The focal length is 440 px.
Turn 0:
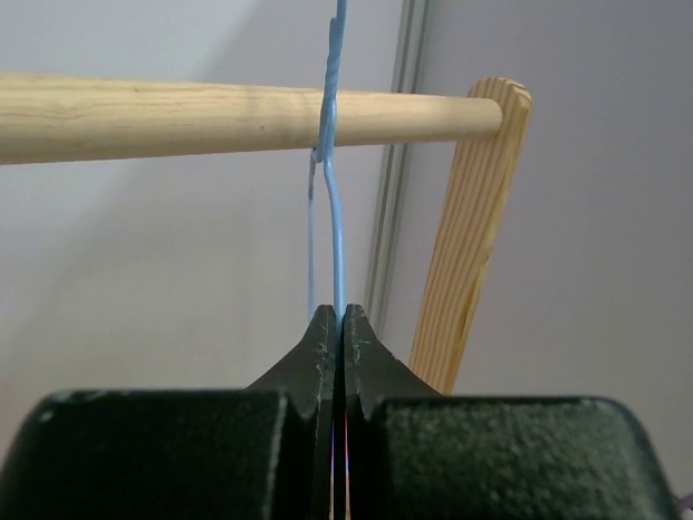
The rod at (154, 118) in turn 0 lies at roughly 15 cm from the camera.
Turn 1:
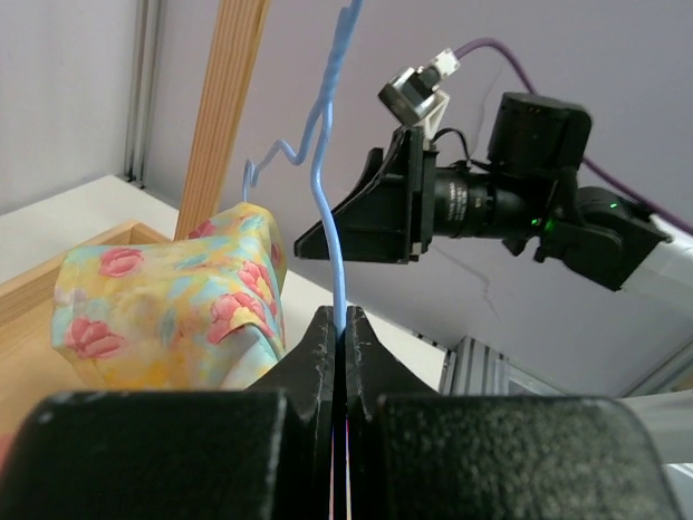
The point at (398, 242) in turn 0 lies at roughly 74 cm from the camera.
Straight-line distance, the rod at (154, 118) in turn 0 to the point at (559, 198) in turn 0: 50 cm.
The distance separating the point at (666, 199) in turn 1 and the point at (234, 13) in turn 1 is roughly 61 cm.
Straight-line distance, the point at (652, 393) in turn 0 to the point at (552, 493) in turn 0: 59 cm.
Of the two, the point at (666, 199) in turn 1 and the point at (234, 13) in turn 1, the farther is the point at (666, 199) in turn 1.
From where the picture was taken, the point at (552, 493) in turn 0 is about 3 cm away.
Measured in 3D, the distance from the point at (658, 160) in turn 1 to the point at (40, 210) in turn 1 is 91 cm.
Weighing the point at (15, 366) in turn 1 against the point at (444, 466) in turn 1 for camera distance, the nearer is the point at (444, 466) in turn 1.
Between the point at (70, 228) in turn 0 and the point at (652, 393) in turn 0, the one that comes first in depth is the point at (70, 228) in turn 0.
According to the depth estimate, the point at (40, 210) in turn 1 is 67 cm from the camera.
